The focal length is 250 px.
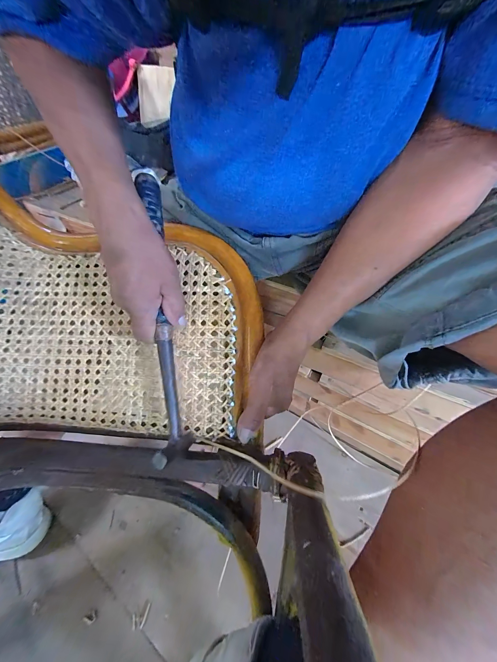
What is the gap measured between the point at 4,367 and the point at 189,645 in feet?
1.429

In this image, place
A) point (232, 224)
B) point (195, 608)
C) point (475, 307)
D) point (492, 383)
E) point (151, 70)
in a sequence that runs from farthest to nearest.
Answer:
point (151, 70)
point (195, 608)
point (232, 224)
point (492, 383)
point (475, 307)

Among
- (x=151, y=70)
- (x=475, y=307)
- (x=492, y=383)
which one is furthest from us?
(x=151, y=70)

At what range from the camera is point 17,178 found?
0.666 m

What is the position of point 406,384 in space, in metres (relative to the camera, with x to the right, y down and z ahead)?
(0.168, 0.057, 0.269)

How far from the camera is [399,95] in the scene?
0.173 m

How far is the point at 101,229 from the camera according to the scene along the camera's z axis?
230 millimetres

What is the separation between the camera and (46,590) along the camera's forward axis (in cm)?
38.6

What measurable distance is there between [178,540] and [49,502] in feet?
0.821

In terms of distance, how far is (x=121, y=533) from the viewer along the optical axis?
435 millimetres

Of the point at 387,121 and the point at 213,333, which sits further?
the point at 213,333

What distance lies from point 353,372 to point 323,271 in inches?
7.98

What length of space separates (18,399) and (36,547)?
29.7 cm

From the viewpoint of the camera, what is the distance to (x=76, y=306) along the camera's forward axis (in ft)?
1.080

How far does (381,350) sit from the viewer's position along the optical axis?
242 millimetres

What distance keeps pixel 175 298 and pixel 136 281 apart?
41 millimetres

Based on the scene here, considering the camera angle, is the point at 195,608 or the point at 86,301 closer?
the point at 86,301

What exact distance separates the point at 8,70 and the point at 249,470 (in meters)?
1.201

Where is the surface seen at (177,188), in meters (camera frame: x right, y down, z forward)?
(-0.099, -0.197, 0.349)

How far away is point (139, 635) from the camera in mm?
350

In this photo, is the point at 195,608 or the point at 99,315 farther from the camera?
the point at 195,608

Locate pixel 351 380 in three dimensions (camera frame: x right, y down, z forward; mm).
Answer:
(162, 79, 399)

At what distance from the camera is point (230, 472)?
267mm
